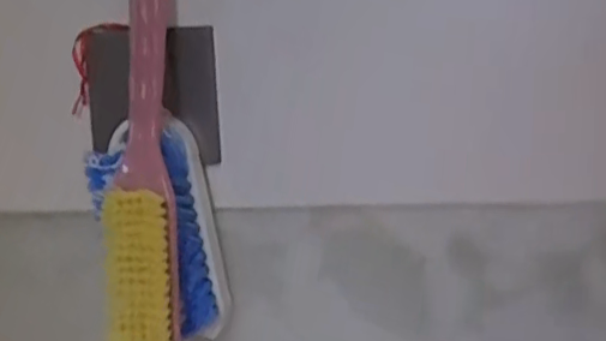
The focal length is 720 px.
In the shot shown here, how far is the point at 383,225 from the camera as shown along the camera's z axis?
45.4 cm

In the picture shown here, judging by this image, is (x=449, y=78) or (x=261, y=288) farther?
(x=261, y=288)

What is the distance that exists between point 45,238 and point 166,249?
0.16 m

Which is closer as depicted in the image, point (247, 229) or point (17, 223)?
point (247, 229)

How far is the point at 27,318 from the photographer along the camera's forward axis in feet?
1.75

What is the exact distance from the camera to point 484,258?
1.432 feet

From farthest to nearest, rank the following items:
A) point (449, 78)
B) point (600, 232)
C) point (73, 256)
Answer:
point (73, 256) → point (600, 232) → point (449, 78)

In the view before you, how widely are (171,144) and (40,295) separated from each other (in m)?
0.17

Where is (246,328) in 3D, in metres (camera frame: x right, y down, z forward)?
(-0.038, 0.107, 0.498)

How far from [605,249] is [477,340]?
96mm

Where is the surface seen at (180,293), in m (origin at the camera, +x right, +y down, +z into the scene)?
(-0.071, 0.072, 0.428)

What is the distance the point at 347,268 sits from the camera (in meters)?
0.46

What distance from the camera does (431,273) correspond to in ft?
1.47

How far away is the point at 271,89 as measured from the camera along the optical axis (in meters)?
0.42

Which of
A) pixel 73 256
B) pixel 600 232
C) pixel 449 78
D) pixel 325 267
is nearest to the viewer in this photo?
pixel 449 78

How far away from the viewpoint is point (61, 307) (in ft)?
1.73

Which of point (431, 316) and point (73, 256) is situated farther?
point (73, 256)

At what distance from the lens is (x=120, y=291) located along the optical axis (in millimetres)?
400

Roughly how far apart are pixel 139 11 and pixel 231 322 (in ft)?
0.70

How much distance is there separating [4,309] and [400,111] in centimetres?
33.8

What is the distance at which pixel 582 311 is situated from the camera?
43.1 cm

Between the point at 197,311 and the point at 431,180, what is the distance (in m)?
0.17

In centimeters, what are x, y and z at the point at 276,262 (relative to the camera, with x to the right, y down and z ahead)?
(-1.7, 6.0, 47.9)
